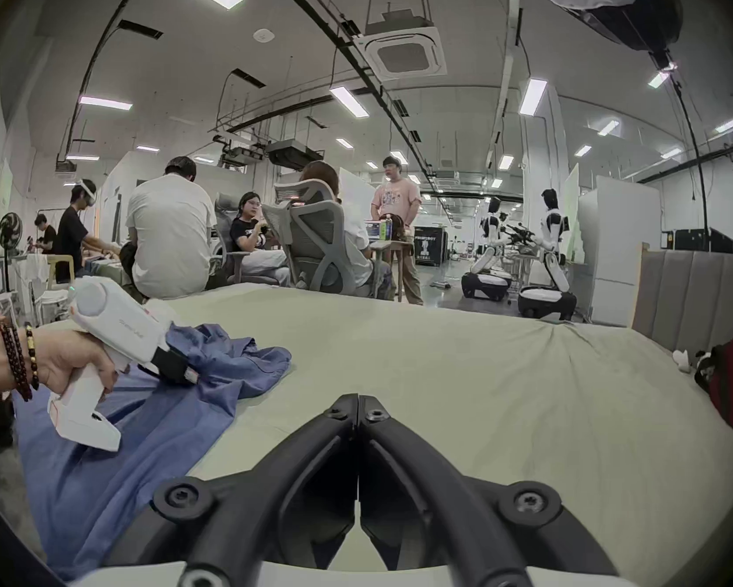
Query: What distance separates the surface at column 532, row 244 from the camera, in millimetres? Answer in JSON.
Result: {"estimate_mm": 2501}
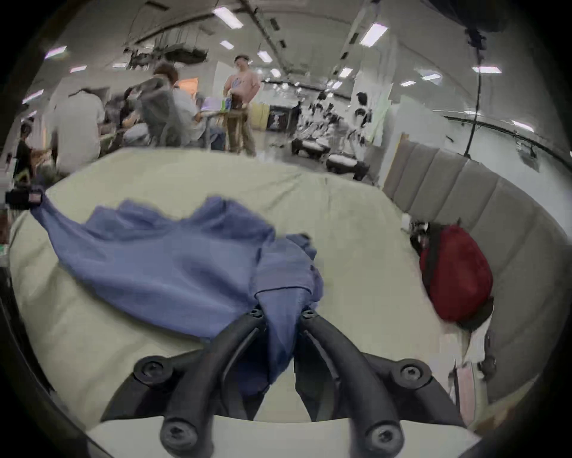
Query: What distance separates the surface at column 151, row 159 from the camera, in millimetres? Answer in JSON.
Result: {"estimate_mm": 649}
